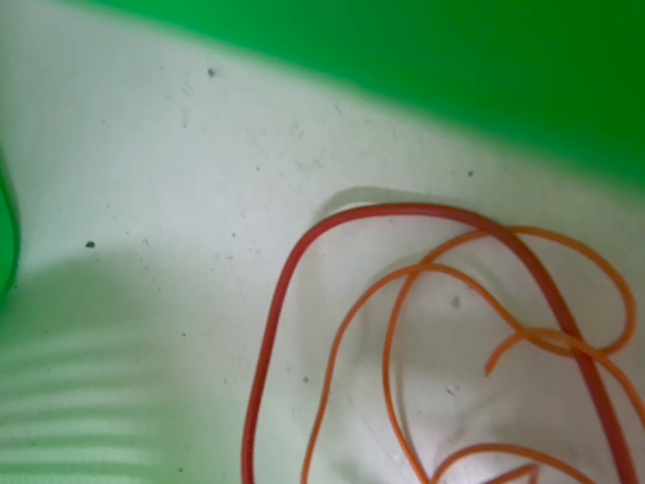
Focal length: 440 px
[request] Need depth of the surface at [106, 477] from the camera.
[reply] 7.4 inches
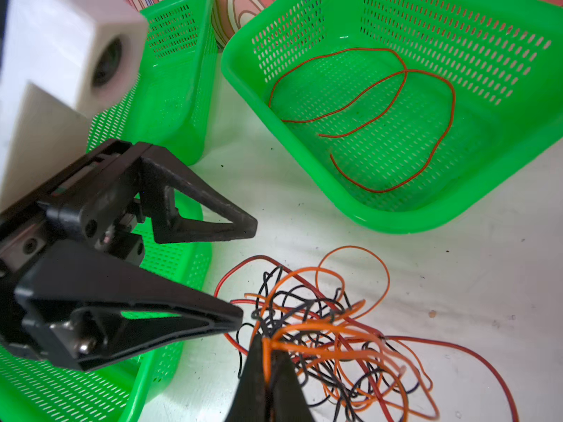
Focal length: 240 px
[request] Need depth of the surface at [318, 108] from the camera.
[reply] 15.1 inches
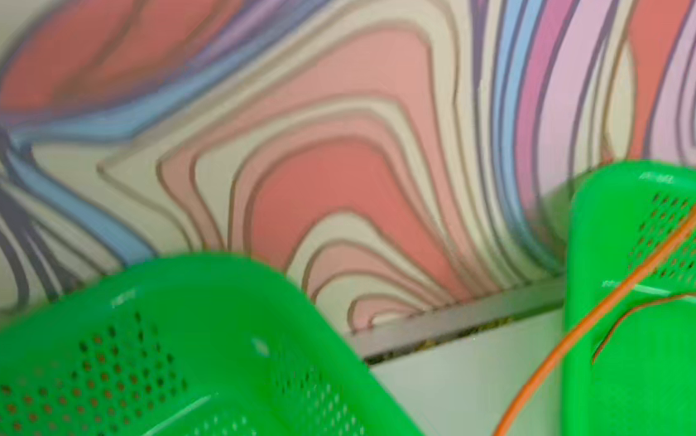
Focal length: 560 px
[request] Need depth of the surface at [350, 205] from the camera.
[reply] 13.6 inches
